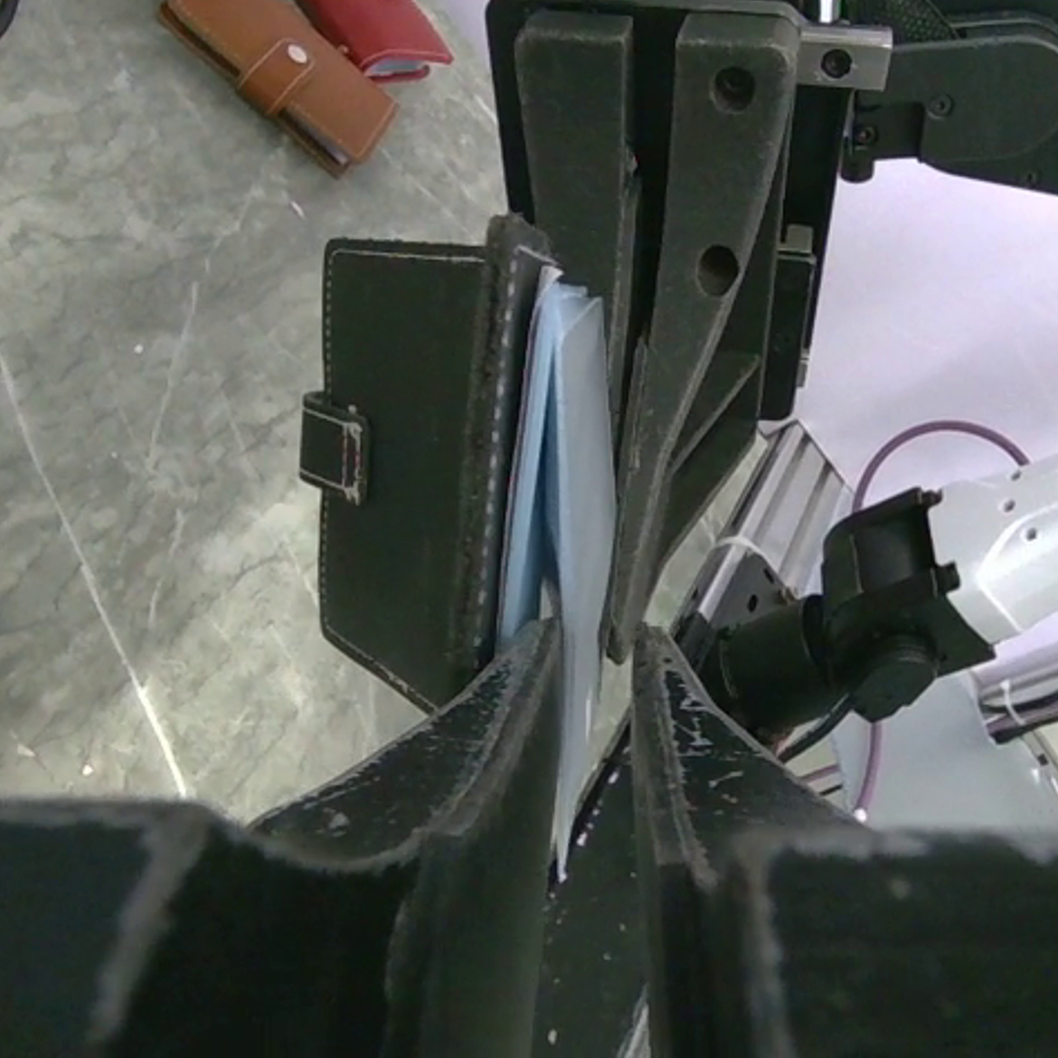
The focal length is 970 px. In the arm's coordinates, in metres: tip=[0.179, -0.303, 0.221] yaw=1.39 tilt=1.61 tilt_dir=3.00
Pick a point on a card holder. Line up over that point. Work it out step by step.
Card holder: at (412, 414)
Spot straight below the gripper: (67, 948)
Offset right in the image ≈ -0.041 m (measured in the arm's xy plane; from this camera angle, the point appears right of the landing spot)
Offset up in the image ≈ 0.014 m
Image right, in the arm's axes = (cos(yaw), sin(yaw)) = (cos(1.39), sin(1.39)) = (0.180, 0.984)
Image up, in the arm's axes = (-sin(yaw), cos(yaw)) = (-0.984, 0.180)
Move = offset right × image right + offset up × image up = -0.041 × (0.180, 0.984) + 0.014 × (-0.984, 0.180) = (-0.021, -0.038) m
Goal = tip + move = (0.179, -0.303) + (-0.021, -0.038) = (0.158, -0.341) m
Distance to move = √((-0.021)² + (-0.038)²) = 0.043 m
Lined up to begin with (within 0.02 m)? 0.043 ≥ 0.02, so no
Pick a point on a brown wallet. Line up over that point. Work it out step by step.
Brown wallet: at (240, 27)
Spot straight below the gripper: (67, 948)
Offset right in the image ≈ -0.092 m (measured in the arm's xy plane; from this camera angle, the point appears right of the landing spot)
Offset up in the image ≈ 0.382 m
Image right, in the arm's axes = (cos(yaw), sin(yaw)) = (cos(1.39), sin(1.39)) = (0.180, 0.984)
Image up, in the arm's axes = (-sin(yaw), cos(yaw)) = (-0.984, 0.180)
Move = offset right × image right + offset up × image up = -0.092 × (0.180, 0.984) + 0.382 × (-0.984, 0.180) = (-0.392, -0.022) m
Goal = tip + move = (0.179, -0.303) + (-0.392, -0.022) = (-0.213, -0.325) m
Distance to move = √((-0.392)² + (-0.022)²) = 0.393 m
Lined up to begin with (within 0.02 m)? 0.393 ≥ 0.02, so no
